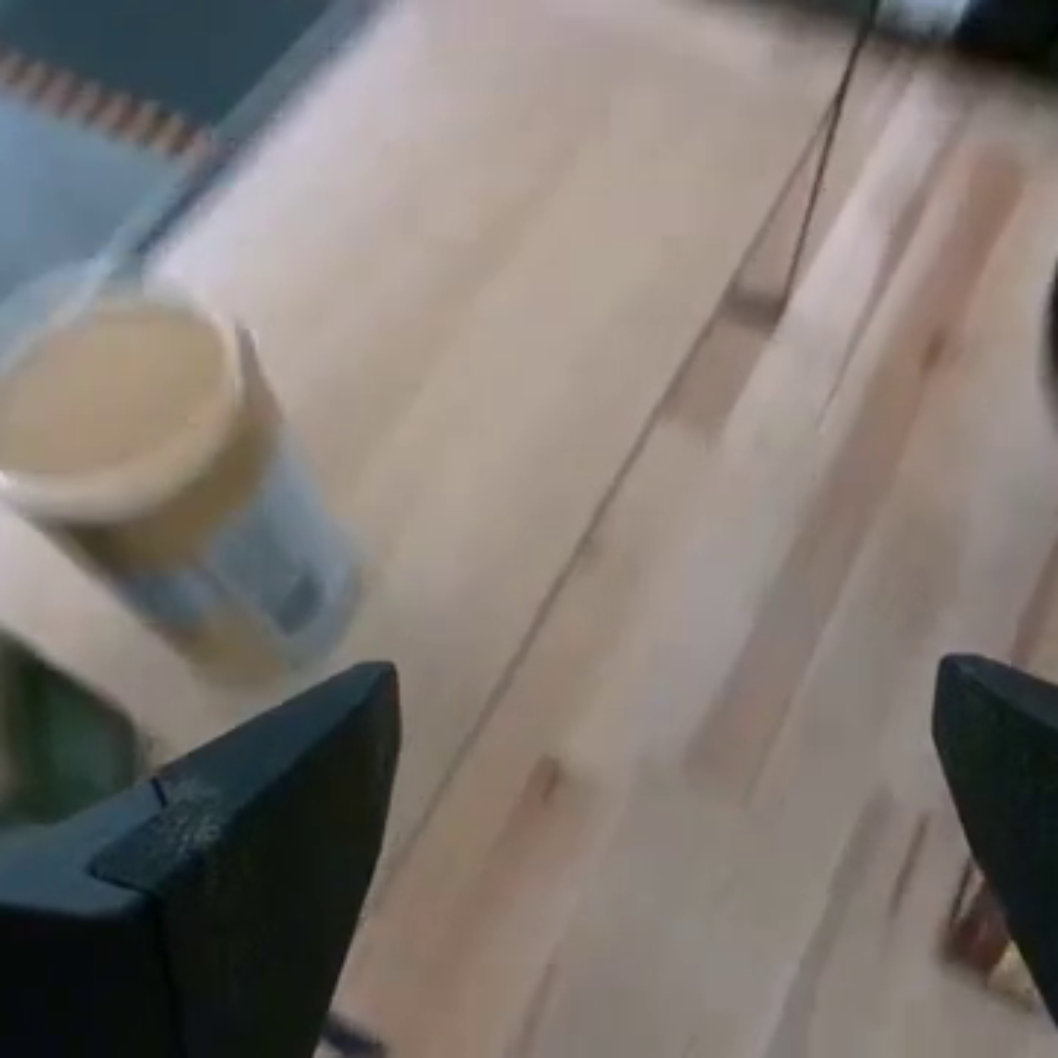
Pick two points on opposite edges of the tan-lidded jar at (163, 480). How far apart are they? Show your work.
Actual size ≈ 5.4 cm
Edge pixels: (91, 565), (257, 371)
Apparent size = sqrt((257 - 91)^2 + (565 - 371)^2) = 255 px
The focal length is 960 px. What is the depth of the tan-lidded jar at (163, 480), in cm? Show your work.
Depth = focal length * actual size / apparent size = 960 * 5.4 / 255 = 20.3 cm
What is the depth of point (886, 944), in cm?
38.1
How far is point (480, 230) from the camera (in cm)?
35.4
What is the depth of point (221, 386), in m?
0.19
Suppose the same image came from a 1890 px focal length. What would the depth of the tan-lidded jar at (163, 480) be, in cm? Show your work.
Depth = focal length * actual size / apparent size = 1890 * 5.4 / 255 = 40.0 cm
